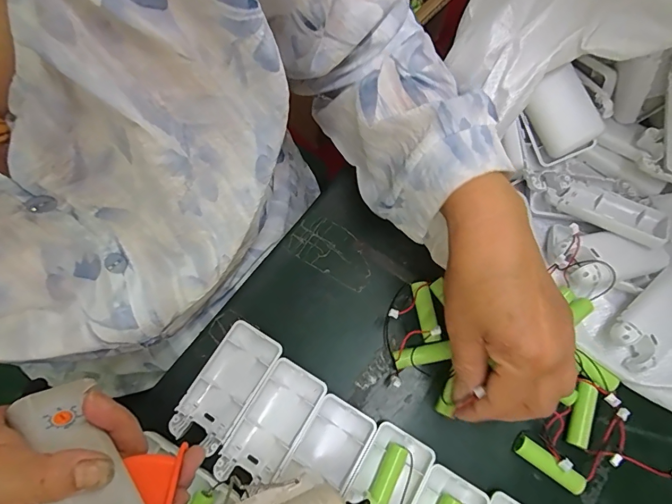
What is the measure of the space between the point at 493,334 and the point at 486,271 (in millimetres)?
37

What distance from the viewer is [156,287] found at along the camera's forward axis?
260 mm

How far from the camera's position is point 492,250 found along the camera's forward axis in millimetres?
229

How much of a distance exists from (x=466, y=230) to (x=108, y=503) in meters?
0.246

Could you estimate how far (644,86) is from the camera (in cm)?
32.0

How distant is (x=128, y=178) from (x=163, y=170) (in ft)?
0.091

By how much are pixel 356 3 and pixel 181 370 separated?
11.68 inches

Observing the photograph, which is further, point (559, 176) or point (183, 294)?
point (559, 176)

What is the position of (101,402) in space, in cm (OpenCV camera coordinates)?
(-14.2, 9.1, 24.1)

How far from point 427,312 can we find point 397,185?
0.364 feet

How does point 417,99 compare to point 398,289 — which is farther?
point 398,289

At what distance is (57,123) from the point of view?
174 millimetres

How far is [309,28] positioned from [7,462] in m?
0.273

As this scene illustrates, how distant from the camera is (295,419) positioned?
1.012ft

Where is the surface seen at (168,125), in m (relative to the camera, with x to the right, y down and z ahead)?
(-0.088, -0.066, 0.209)

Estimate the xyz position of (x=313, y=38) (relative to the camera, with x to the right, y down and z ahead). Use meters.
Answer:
(-0.013, -0.125, 0.233)

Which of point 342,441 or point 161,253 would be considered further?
point 342,441

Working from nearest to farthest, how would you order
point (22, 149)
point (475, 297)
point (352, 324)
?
point (22, 149)
point (475, 297)
point (352, 324)

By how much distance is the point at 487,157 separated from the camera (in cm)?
25.5

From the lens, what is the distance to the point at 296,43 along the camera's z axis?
243 millimetres

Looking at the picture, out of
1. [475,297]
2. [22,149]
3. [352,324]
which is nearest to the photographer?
[22,149]

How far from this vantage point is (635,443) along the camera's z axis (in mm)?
306

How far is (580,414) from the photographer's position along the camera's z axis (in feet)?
0.972
